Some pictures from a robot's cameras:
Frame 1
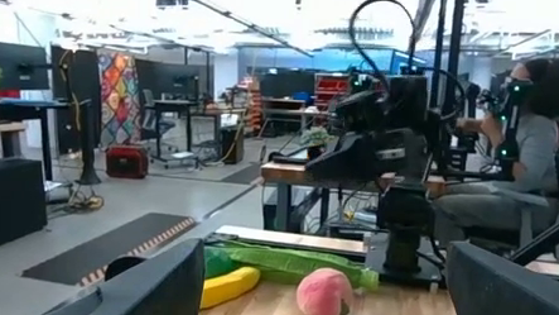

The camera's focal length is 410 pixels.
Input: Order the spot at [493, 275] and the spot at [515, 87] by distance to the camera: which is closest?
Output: The spot at [493, 275].
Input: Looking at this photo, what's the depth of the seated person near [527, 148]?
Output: About 5.7 feet.
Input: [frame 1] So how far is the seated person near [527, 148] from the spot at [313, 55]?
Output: About 13.5 feet.
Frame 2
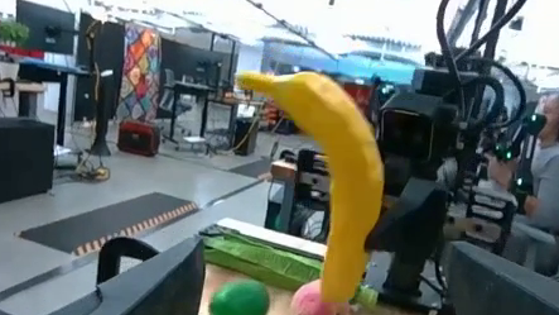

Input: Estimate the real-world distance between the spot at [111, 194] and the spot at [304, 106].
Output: About 12.1 feet.
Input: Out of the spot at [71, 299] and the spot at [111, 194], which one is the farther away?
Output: The spot at [111, 194].
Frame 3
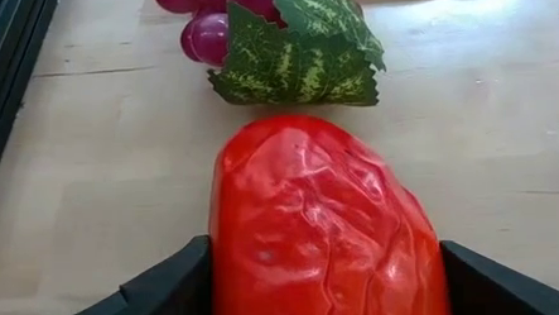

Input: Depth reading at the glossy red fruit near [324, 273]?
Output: About 0.3 feet.
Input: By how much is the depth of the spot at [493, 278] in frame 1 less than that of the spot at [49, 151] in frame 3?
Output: 0.3 feet.
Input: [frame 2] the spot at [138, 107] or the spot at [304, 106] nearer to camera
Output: The spot at [304, 106].
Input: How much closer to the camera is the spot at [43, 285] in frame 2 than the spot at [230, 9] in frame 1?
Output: 11.7 feet.
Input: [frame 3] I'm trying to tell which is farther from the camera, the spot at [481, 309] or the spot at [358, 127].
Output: The spot at [358, 127].
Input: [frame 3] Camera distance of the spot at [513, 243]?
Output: About 0.4 feet.
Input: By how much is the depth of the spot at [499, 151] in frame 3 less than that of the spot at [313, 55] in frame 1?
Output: 17.8 feet.
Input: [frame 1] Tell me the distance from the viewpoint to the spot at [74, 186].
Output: About 13.7 feet.
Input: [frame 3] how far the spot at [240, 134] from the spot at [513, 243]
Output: About 0.3 feet.
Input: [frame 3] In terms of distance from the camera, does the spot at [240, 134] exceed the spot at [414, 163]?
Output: No.
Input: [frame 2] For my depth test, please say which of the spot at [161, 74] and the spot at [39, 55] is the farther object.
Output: The spot at [161, 74].
